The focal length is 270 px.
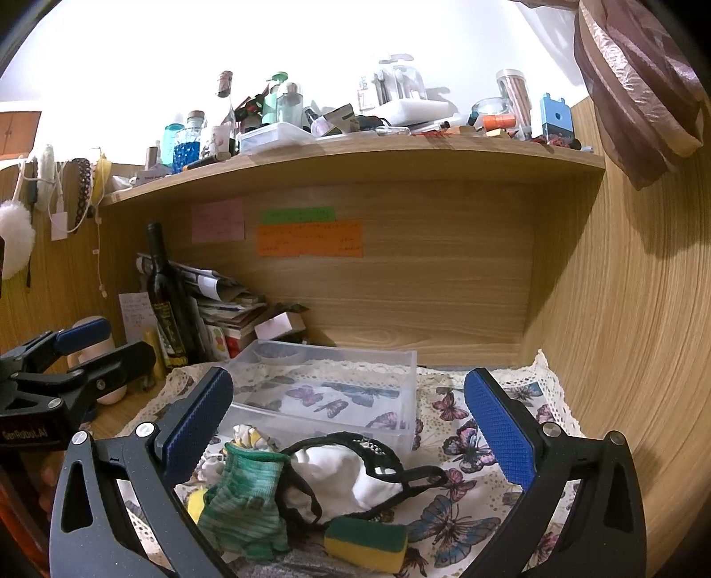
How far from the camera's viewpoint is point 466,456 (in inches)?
10.44

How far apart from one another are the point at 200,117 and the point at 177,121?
124mm

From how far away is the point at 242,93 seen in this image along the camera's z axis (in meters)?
0.438

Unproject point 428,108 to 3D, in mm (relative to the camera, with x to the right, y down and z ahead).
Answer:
(95, -224, 265)

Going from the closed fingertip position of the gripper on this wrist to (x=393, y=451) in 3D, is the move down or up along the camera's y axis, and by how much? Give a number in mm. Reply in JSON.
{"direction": "down", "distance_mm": 120}

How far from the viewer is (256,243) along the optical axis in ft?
1.698

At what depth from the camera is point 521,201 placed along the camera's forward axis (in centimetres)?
39.1

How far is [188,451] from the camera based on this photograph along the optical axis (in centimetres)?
6.5

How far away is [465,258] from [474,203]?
0.321 feet

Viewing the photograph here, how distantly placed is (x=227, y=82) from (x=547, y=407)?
0.664 metres

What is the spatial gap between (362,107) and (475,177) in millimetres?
214

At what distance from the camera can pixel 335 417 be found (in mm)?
354

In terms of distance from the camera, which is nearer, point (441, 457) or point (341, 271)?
point (441, 457)

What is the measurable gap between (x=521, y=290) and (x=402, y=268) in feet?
0.754

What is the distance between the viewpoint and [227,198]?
0.501 meters

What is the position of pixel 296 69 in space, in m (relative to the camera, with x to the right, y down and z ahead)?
(-0.107, -0.458, 0.409)

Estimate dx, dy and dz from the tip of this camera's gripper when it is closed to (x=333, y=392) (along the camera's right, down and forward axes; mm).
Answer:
(-26, 114, 281)

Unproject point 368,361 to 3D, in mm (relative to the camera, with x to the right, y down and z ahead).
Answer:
(28, 97, 395)

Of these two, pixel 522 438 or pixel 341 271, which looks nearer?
pixel 522 438

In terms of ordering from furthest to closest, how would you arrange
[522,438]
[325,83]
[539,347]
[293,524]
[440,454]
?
[325,83] → [539,347] → [440,454] → [293,524] → [522,438]

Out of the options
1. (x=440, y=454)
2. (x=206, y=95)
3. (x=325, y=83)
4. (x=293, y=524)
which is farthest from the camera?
(x=206, y=95)

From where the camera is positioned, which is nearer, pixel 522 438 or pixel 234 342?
pixel 522 438

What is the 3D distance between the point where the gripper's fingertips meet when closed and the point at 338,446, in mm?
153

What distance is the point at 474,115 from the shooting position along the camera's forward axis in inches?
8.06

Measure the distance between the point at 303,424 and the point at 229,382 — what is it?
18.1cm

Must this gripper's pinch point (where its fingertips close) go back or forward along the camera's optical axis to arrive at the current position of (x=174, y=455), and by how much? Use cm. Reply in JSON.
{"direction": "back", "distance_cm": 7.2}

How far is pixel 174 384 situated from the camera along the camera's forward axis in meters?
0.381
